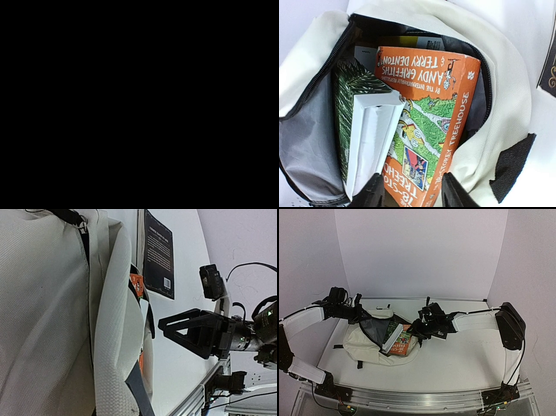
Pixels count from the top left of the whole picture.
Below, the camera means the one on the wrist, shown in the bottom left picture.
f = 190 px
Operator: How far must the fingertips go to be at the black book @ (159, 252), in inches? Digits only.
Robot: 16.6
